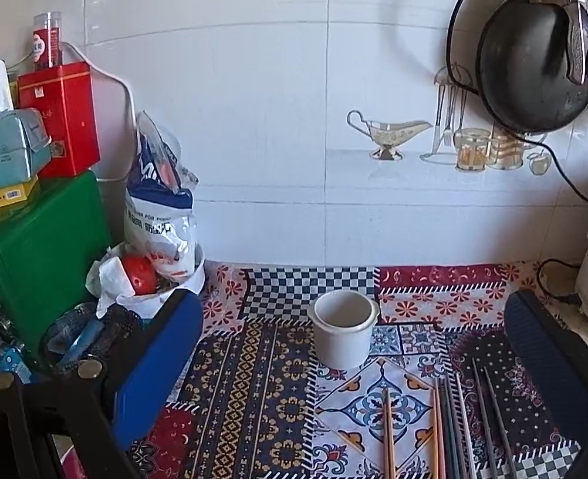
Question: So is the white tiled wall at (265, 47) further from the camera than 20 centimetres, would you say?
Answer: Yes.

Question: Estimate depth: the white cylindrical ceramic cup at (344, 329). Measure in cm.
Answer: 46.5 centimetres.

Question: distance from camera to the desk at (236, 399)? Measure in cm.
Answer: 47.4 centimetres.

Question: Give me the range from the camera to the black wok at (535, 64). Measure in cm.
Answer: 37.4 centimetres.

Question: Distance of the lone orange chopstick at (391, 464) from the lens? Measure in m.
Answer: 0.368 metres.

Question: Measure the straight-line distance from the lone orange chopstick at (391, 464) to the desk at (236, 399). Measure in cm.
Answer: 22.5 centimetres.

